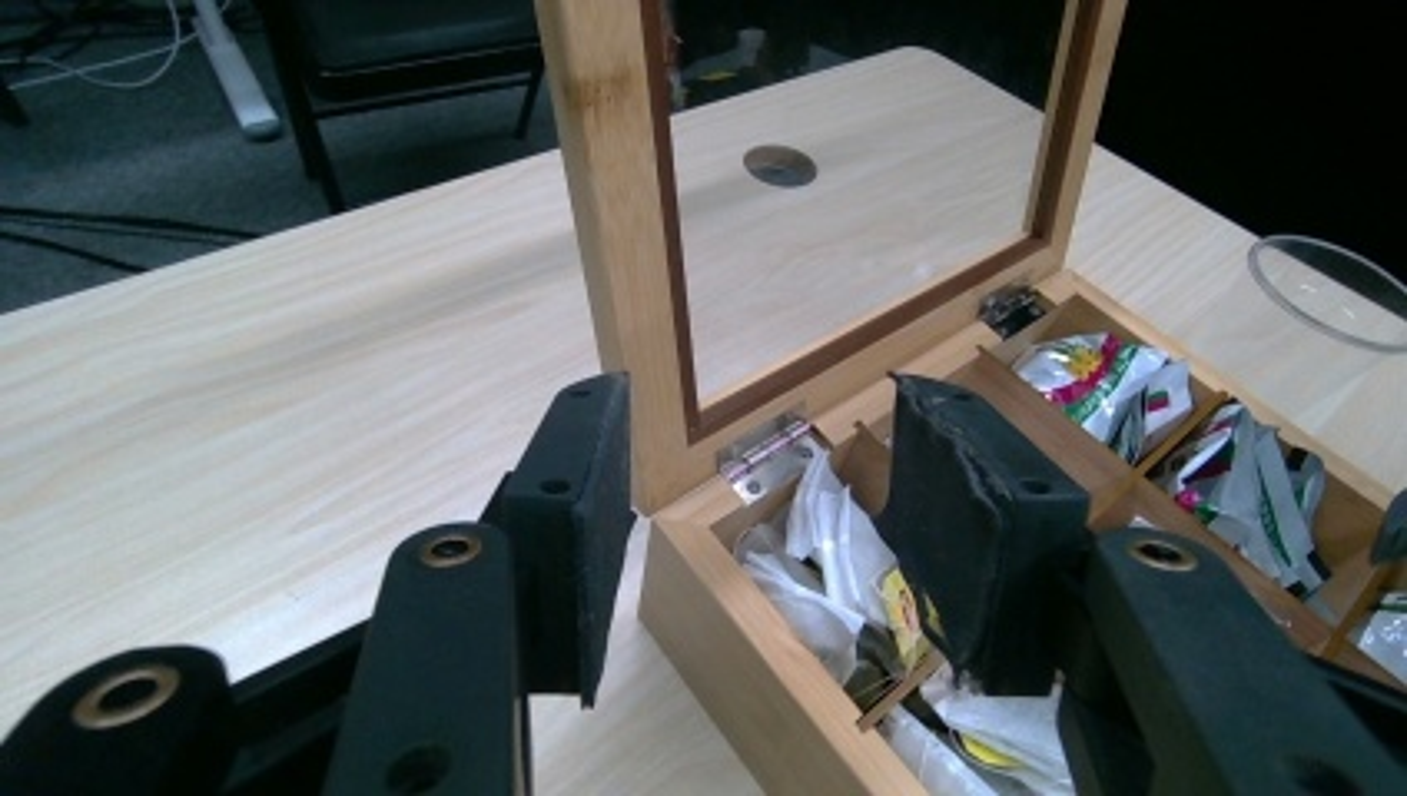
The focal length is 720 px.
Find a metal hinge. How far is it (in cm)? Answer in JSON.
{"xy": [764, 459], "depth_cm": 23.5}
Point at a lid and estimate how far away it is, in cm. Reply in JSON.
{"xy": [808, 210], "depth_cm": 21.5}
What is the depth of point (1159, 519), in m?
0.240
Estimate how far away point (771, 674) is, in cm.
19.3
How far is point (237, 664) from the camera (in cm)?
24.5
